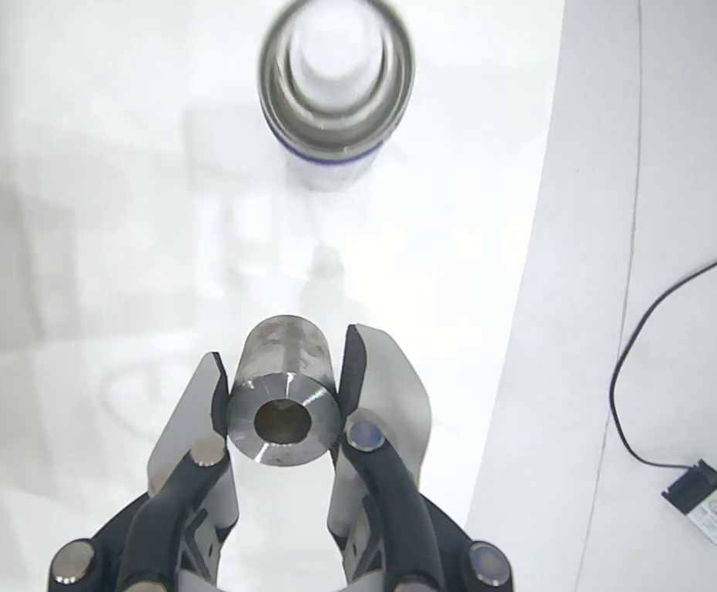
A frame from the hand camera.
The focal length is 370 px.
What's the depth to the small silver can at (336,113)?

Roughly 10.6 cm.

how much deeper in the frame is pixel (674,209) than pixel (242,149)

Depth difference is 61.1 cm.

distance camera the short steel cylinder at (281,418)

10.6 cm.

